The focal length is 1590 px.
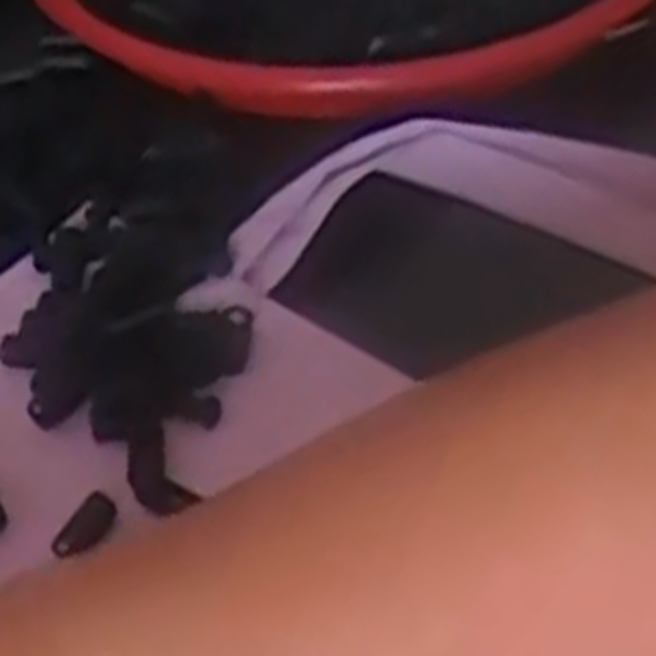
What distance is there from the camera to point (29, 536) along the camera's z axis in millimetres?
392

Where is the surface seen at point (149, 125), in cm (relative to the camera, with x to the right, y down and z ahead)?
(-5.7, -6.5, 50.7)

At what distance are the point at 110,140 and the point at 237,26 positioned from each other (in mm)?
56

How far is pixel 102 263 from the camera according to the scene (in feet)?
1.510

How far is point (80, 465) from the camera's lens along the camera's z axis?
40.7 cm

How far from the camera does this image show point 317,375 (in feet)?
1.389

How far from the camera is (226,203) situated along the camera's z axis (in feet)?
1.556

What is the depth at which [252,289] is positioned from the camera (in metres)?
0.449

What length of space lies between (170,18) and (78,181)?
0.076 metres

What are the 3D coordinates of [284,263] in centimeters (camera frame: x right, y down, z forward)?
(-1.2, -1.8, 45.6)

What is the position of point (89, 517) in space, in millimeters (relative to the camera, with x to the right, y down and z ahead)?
(-59, 46, 390)

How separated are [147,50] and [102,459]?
158mm

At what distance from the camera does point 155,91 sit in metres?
0.518

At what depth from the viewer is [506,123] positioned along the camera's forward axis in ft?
1.594

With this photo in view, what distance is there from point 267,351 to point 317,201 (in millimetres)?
55

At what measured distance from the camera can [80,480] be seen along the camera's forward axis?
0.402m
